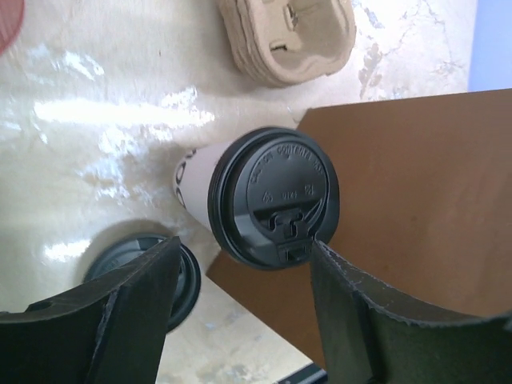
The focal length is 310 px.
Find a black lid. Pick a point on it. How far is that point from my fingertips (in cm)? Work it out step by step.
Where the fingertips would meet: at (243, 246), depth ~ 14.8 cm
Black lid: at (274, 191), depth ~ 17.8 cm
Forward = object depth - fingertip depth = 17.8 - 14.8 = 3.0 cm
Right of the fingertips ~ 1.6 cm
Down from the fingertips ~ -2.6 cm
Total distance = sqrt(forward**2 + right**2 + down**2) = sqrt(3.0**2 + 1.6**2 + (-2.6)**2) = 4.3 cm
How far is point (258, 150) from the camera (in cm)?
17.2
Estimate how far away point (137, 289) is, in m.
0.094
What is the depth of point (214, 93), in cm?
27.8
